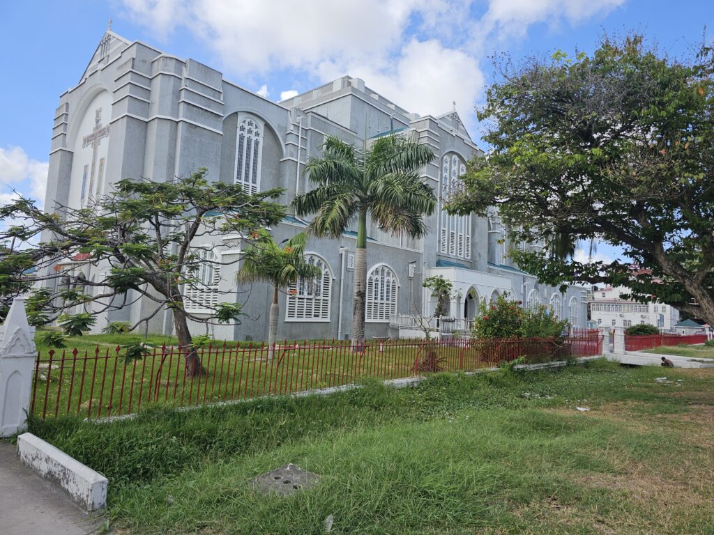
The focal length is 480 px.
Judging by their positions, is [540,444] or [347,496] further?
[540,444]

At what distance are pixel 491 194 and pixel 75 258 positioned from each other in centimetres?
792

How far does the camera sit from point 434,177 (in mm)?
26016

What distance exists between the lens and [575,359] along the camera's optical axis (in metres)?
15.7

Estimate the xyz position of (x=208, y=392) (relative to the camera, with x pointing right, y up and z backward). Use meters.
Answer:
(-2.38, -2.00, -7.62)

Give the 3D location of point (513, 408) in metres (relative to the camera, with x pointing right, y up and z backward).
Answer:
(2.88, -2.60, -8.76)

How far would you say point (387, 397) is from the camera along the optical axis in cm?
831

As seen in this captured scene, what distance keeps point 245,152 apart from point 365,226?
1015cm

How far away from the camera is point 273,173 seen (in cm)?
2323

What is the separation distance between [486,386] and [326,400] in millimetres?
4415

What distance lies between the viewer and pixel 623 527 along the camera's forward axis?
3.69 m

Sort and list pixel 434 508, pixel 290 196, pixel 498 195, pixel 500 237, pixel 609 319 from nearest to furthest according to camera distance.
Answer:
pixel 434 508 < pixel 498 195 < pixel 290 196 < pixel 500 237 < pixel 609 319

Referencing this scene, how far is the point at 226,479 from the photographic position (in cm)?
437

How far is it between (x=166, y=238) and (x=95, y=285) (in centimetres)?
214

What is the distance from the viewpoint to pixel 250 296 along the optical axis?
16859mm

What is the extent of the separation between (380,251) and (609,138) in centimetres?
1380

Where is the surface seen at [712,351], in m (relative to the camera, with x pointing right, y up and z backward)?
(18.39, -4.34, -24.61)

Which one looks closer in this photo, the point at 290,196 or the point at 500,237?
the point at 290,196

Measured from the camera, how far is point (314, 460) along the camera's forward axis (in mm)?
4805

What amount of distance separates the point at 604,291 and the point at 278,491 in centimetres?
7275

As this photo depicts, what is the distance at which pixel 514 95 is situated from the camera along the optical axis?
959 centimetres

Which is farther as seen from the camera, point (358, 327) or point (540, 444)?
point (358, 327)

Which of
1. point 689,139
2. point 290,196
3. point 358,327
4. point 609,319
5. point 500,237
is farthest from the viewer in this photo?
point 609,319
